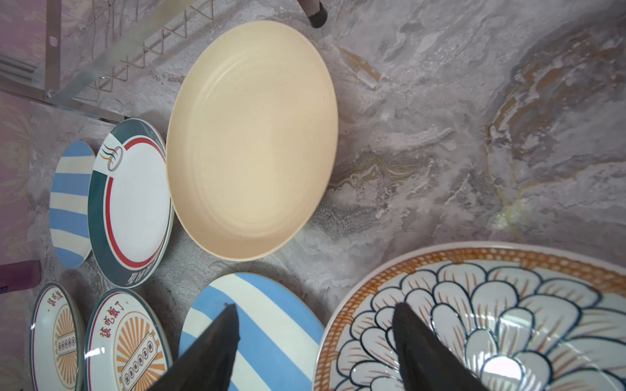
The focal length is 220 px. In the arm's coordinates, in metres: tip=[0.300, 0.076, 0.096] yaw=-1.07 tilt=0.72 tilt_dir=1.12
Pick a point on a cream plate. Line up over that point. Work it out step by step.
Cream plate: at (253, 132)
Where the gripper would land: (361, 270)
Gap right in the image ~ -0.109 m
Gap up in the image ~ 0.119 m
Image right, in the arm's axes = (cos(yaw), sin(yaw)) = (cos(-1.07), sin(-1.07)) = (0.480, -0.877)
Image up, in the arm's axes = (-sin(yaw), cos(yaw)) = (0.877, 0.480)
Move = gap right * image right + gap up * image up = -0.109 * (0.480, -0.877) + 0.119 * (0.877, 0.480) = (0.052, 0.153) m
Goal = tip + move = (0.300, 0.076) + (0.052, 0.153) = (0.352, 0.229) m
Distance to move = sqrt(0.052**2 + 0.153**2) = 0.162 m
Lined up before the move (within 0.02 m)? 0.162 >= 0.02, so no
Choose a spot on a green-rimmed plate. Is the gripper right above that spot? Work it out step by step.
Green-rimmed plate: at (129, 207)
Where the gripper would land: (361, 270)
Gap right in the image ~ -0.333 m
Gap up in the image ~ 0.050 m
Image right, in the arm's axes = (cos(yaw), sin(yaw)) = (cos(-1.07), sin(-1.07)) = (0.480, -0.877)
Image up, in the arm's axes = (-sin(yaw), cos(yaw)) = (0.877, 0.480)
Move = gap right * image right + gap up * image up = -0.333 * (0.480, -0.877) + 0.050 * (0.877, 0.480) = (-0.116, 0.316) m
Goal = tip + move = (0.300, 0.076) + (-0.116, 0.316) = (0.184, 0.392) m
Distance to move = sqrt((-0.116)**2 + 0.316**2) = 0.337 m
Lined up (within 0.02 m)? 0.337 >= 0.02, so no
